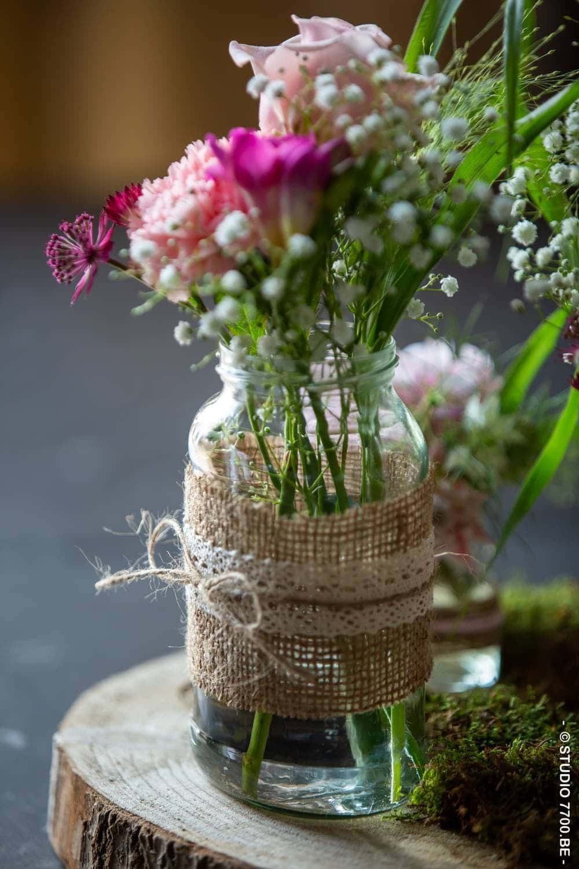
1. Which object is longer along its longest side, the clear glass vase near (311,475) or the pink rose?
Comparing the clear glass vase near (311,475) and the pink rose, the one that measures more along its longest axis is the clear glass vase.
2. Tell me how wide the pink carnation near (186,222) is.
Width-wise, the pink carnation near (186,222) comes in at 5.4 centimeters.
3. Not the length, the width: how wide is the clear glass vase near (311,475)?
The estimated width of the clear glass vase near (311,475) is 8.7 centimeters.
